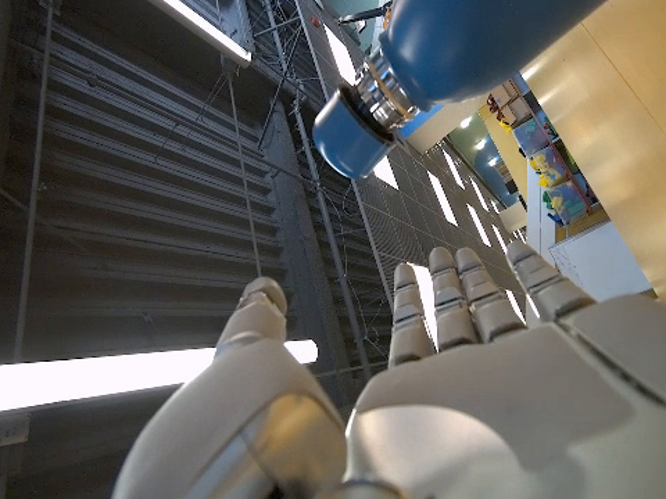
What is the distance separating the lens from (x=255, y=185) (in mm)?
4288

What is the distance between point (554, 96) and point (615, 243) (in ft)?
11.301

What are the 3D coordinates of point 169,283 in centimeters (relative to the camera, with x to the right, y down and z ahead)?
(-137.9, 27.8, 285.0)

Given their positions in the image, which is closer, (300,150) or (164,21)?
(164,21)

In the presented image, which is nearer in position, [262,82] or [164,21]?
[164,21]

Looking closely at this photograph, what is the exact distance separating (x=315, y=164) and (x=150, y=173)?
2.102 metres

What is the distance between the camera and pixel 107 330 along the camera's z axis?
2399mm

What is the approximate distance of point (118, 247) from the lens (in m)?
2.667

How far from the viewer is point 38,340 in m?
2.136

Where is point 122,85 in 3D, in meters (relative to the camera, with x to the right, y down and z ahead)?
(-1.918, -1.395, 3.218)

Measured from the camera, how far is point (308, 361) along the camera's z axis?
2096 mm

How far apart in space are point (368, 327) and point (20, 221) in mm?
2961

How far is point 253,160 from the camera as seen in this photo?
4.381 meters

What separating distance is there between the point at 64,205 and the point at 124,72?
1.476 metres

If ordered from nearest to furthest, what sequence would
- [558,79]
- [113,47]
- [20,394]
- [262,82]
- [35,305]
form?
[558,79] → [20,394] → [35,305] → [113,47] → [262,82]

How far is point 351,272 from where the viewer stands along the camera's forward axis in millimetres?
3976

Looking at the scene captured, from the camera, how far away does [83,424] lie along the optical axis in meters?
1.981

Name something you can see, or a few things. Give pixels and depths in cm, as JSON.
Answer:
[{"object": "bottle", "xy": [482, 33], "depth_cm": 12.0}, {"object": "cap", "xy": [347, 132], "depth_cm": 16.8}]
